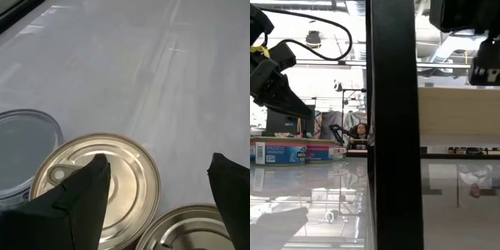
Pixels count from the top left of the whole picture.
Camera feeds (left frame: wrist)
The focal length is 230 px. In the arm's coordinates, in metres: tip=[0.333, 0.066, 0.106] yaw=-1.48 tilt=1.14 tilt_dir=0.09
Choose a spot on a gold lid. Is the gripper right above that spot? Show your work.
Gold lid: at (123, 170)
Spot straight below the gripper: (154, 209)
Offset right in the image ≈ -0.021 m
Offset up in the image ≈ 0.028 m
Image right, in the arm's axes = (cos(yaw), sin(yaw)) = (cos(-1.48), sin(-1.48)) = (0.091, -0.996)
Image up, in the arm's axes = (-sin(yaw), cos(yaw)) = (0.996, 0.091)
Move = offset right * image right + offset up * image up = -0.021 * (0.091, -0.996) + 0.028 * (0.996, 0.091) = (0.026, 0.023) m
New position = tip + move = (0.333, 0.066) + (0.026, 0.023) = (0.359, 0.089) m
Distance to move = sqrt(0.026^2 + 0.023^2) = 0.035 m
Lined up (within 0.02 m)? 0.035 >= 0.02, so no
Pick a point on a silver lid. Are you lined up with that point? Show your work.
Silver lid: at (5, 148)
Spot straight below the gripper: (154, 209)
Offset right in the image ≈ -0.119 m
Offset up in the image ≈ 0.052 m
Image right, in the arm's axes = (cos(yaw), sin(yaw)) = (cos(-1.48), sin(-1.48)) = (0.091, -0.996)
Image up, in the arm's axes = (-sin(yaw), cos(yaw)) = (0.996, 0.091)
Move = offset right * image right + offset up * image up = -0.119 * (0.091, -0.996) + 0.052 * (0.996, 0.091) = (0.041, 0.123) m
New position = tip + move = (0.333, 0.066) + (0.041, 0.123) = (0.374, 0.189) m
Distance to move = sqrt(0.041^2 + 0.123^2) = 0.130 m
Lined up (within 0.02 m)? 0.130 >= 0.02, so no
